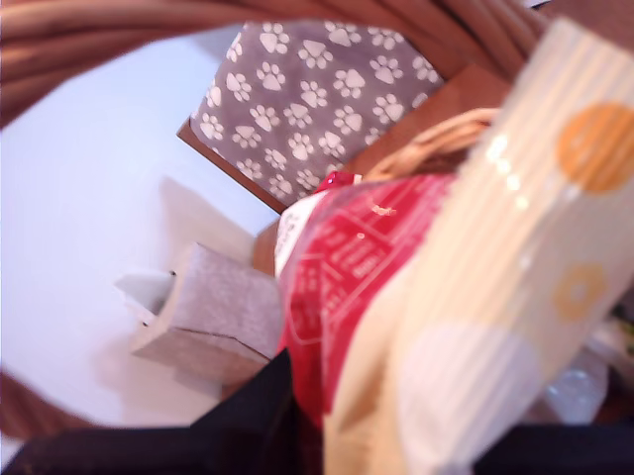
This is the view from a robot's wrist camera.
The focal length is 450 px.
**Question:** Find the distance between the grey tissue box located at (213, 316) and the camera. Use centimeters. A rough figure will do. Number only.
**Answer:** 44

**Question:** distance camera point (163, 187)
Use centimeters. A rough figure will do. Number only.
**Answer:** 62

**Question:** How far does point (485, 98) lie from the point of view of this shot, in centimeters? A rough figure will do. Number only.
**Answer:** 38

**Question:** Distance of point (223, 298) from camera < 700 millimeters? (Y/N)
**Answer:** Y

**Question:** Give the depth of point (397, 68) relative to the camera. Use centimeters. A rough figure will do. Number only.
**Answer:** 45

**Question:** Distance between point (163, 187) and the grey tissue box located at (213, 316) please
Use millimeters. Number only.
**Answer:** 264

